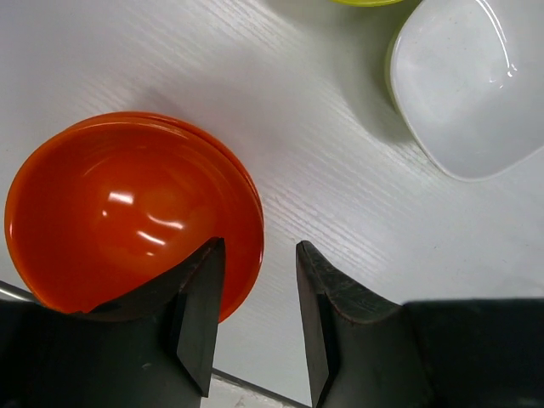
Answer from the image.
<question>Checking: how far is pixel (24,221) from my camera right now, in inches?</question>
<answer>5.9 inches</answer>
<question>Judging by depth only, is pixel (285,246) nearer to the viewer than pixel (101,151)?</question>
<answer>No</answer>
<question>Estimate how far from the lens pixel (252,195) is. In inches, please.</question>
<answer>6.2 inches</answer>
<question>does pixel (464,232) sit closer to the lens than pixel (116,34) does</question>
<answer>No</answer>
<question>I want to know how far pixel (278,393) is from the camera. In inches, please.</question>
<answer>11.9 inches</answer>
<question>Estimate the distance that separates pixel (278,393) and pixel (285,246). In inches, please.</question>
<answer>6.1 inches</answer>
